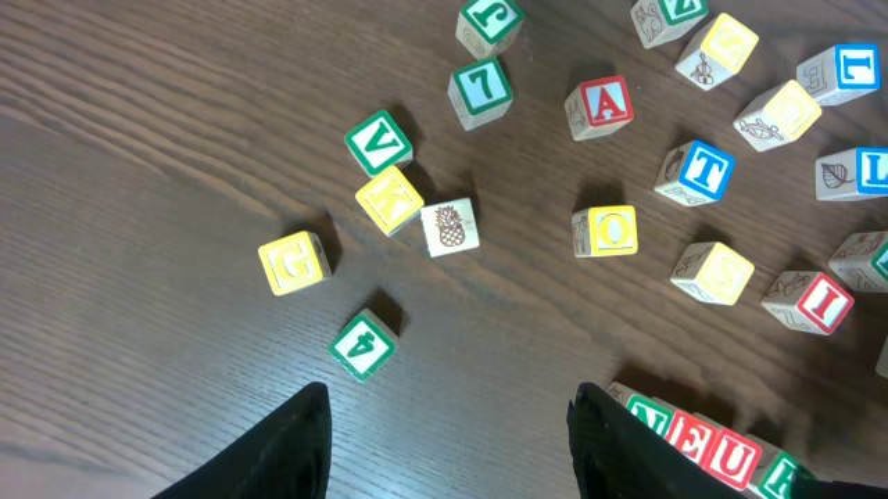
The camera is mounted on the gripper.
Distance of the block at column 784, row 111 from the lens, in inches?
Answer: It's about 11.2 in away.
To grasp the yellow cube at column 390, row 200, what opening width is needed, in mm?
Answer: It measures about 29 mm.
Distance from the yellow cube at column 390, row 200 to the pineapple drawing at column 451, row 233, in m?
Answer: That's roughly 0.041 m.
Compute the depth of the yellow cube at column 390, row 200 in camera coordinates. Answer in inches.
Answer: I'd say 10.4 in.
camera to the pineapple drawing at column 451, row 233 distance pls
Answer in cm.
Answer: Roughly 26.6 cm.
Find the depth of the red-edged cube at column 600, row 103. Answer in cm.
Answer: About 27.6 cm.
